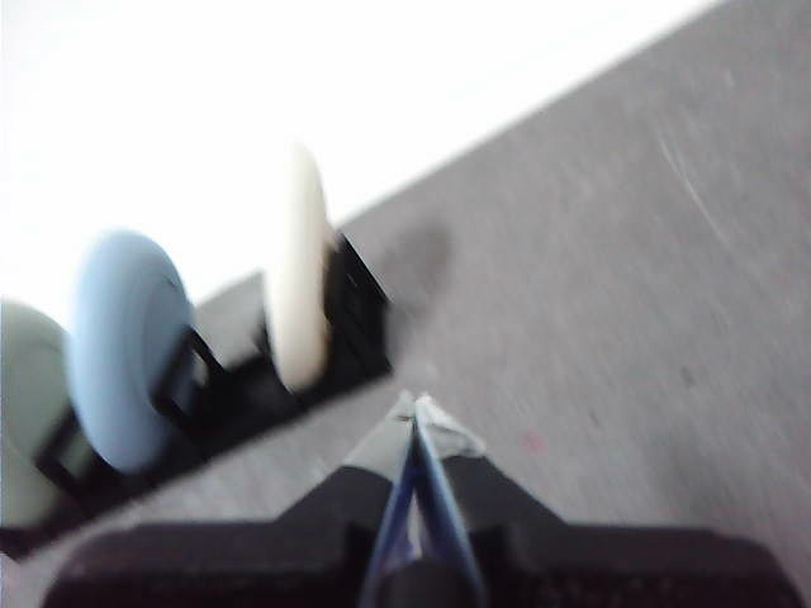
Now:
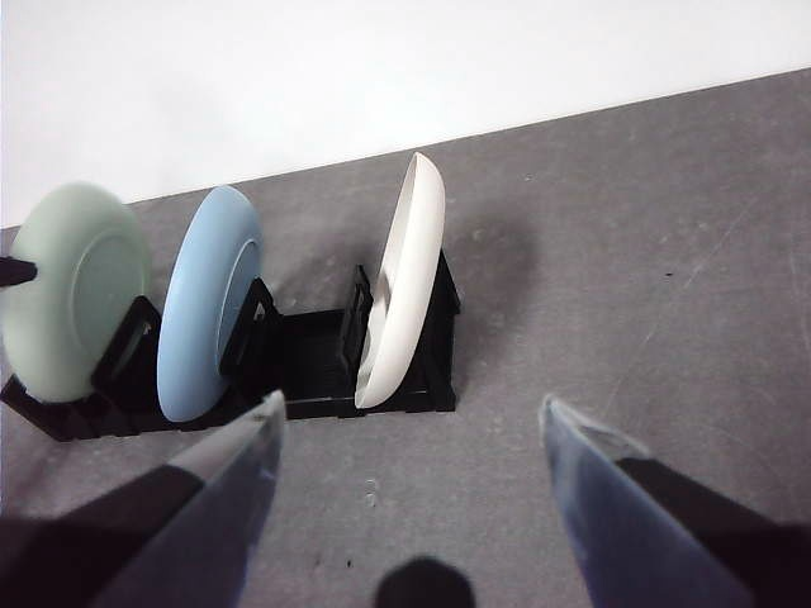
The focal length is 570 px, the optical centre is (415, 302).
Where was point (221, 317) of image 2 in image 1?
[138, 339]
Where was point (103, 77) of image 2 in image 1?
[52, 240]
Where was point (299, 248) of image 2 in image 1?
[245, 324]
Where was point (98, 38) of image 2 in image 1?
[42, 205]
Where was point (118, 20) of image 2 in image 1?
[56, 184]
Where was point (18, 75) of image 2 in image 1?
out of view
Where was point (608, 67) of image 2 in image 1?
[479, 99]
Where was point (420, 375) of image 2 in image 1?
[344, 344]
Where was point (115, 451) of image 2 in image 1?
[72, 546]
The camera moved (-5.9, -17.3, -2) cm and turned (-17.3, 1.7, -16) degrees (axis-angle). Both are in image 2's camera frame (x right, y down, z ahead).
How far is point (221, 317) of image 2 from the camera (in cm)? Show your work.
Match in image 1: (138, 339)
Lens distortion: small
Corrected for the turn = (138, 339) rotated by (17.3, -1.7, 16) degrees = (128, 79)
Parallax in y = 79 - 317 = -238 px
Pixels from centre = 79 - 302 = -223 px
Depth = (focal length * move down - pixels from centre * move ahead) / parallax = (570 * (-17.3) - (-223) * (-2)) / (-238) = (-9861 - 446) / (-238) = -10307 / (-238) = 43.3 cm
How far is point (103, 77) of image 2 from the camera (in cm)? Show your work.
Match in image 1: (52, 240)
Lens distortion: small
Corrected for the turn = (52, 240) rotated by (17.3, -1.7, 16) degrees = (46, -66)
Parallax in y = -66 - 77 = -143 px
Pixels from centre = -66 - 302 = -368 px
Depth = (focal length * move down - pixels from centre * move ahead) / parallax = (570 * (-17.3) - (-368) * (-2)) / (-143) = (-9861 - 736) / (-143) = -10597 / (-143) = 74.1 cm
